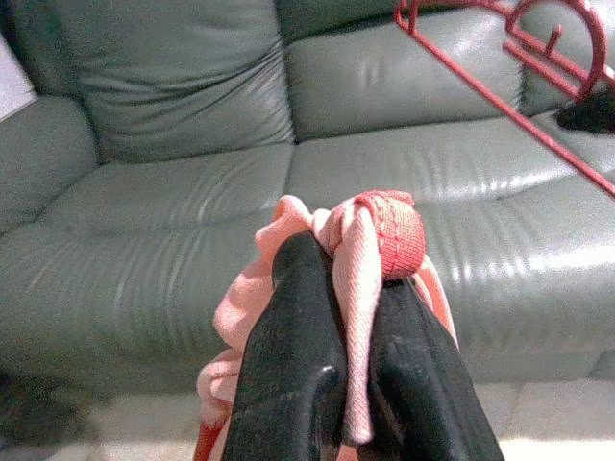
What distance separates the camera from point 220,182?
78.8cm

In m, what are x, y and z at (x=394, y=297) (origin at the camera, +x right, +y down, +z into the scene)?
(0.014, 0.012, 0.065)

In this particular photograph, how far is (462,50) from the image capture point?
0.846 metres

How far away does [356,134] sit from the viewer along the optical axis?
884 millimetres

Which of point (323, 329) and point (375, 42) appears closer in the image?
point (323, 329)

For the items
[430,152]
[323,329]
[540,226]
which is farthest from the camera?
[430,152]

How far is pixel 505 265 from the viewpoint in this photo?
0.527m

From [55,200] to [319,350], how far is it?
0.930 m

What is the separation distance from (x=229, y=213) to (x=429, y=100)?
19.88 inches

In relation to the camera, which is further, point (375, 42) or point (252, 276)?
point (375, 42)

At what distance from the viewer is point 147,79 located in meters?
0.857

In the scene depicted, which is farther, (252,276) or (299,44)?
(299,44)

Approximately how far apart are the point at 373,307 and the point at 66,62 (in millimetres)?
1086

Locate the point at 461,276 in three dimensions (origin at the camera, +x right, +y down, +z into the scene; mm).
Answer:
(205, 65, 527)

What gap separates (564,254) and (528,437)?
0.411 metres

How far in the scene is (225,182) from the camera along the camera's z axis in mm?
786

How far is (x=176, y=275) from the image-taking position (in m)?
0.580

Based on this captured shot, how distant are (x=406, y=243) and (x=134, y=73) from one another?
37.45 inches

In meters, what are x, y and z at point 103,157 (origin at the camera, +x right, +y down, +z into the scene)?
(-0.496, -0.171, 0.925)

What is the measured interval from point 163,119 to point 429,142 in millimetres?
585

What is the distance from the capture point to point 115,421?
865mm

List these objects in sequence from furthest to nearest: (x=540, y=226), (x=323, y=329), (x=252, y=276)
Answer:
(x=540, y=226)
(x=252, y=276)
(x=323, y=329)

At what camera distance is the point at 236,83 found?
0.885 m
